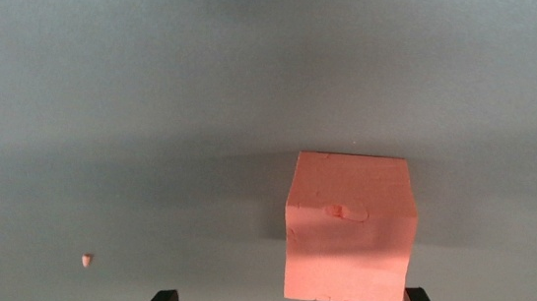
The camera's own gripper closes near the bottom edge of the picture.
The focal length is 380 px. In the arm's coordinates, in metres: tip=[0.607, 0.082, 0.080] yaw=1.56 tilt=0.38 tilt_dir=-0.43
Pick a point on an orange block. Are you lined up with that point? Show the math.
Orange block: pixel (351, 218)
Spot straight below the gripper: (305, 247)
Error right in the picture ≈ 0.023 m
Error up in the picture ≈ 0.018 m
Picture right, in the arm's axes = (cos(yaw), sin(yaw)) = (cos(1.56), sin(1.56)) = (0.011, 1.000)
Picture up, in the arm's axes = (-sin(yaw), cos(yaw)) = (-1.000, 0.011)
Move = error right × picture right + error up × picture up = 0.023 × (0.011, 1.000) + 0.018 × (-1.000, 0.011) = (-0.018, 0.023) m
Target = tip + move = (0.607, 0.082) + (-0.018, 0.023) = (0.589, 0.105) m
Length of the move = √((-0.018)² + 0.023²) = 0.029 m
Lined up (within 0.02 m)? 0.029 ≥ 0.02, so no
